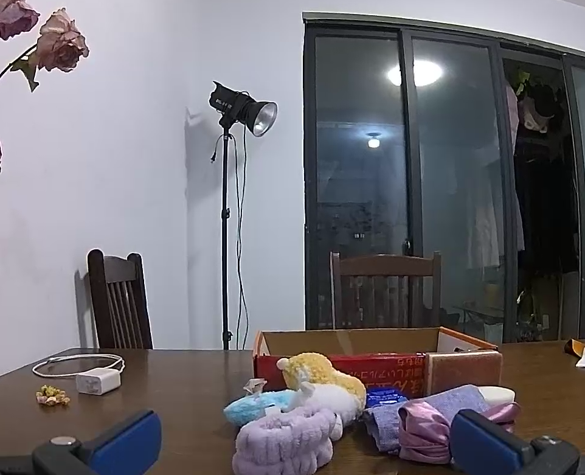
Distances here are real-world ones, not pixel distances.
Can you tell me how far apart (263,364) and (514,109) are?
8.637 ft

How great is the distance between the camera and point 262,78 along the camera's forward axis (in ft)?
7.706

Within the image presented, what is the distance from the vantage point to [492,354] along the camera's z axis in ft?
1.708

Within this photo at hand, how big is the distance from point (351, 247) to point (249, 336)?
71.6 centimetres

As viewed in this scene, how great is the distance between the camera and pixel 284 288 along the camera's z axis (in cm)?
226.1

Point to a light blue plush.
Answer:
(252, 407)

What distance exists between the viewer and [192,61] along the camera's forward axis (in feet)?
7.615

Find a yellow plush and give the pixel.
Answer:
(320, 373)

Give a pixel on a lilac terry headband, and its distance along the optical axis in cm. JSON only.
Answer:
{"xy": [285, 446], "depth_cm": 32.5}

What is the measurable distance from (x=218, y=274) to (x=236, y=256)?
12.9cm

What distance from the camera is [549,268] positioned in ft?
8.253

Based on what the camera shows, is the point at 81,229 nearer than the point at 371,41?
Yes

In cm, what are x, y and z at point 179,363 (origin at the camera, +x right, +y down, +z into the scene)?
(-21.7, 23.4, 82.1)

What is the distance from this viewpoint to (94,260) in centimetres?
103.1

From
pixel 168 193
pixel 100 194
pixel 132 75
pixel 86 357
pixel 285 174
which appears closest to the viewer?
pixel 86 357

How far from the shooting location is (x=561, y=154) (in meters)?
2.528

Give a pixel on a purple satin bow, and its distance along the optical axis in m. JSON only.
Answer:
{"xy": [422, 431], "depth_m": 0.357}

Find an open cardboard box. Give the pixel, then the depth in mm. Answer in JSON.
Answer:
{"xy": [460, 367], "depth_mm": 517}

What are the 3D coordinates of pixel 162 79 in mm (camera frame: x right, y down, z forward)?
(-551, -688, 1815)

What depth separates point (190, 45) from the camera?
2224mm

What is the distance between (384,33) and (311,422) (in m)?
2.583

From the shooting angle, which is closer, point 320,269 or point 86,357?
point 86,357
